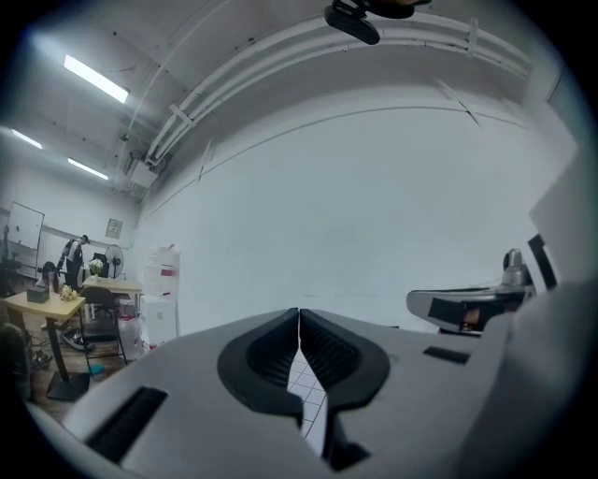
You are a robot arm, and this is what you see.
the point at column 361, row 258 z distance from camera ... 562 millimeters
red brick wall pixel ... Not in view
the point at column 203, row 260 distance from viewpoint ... 985 millimeters
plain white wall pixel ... column 355, row 196
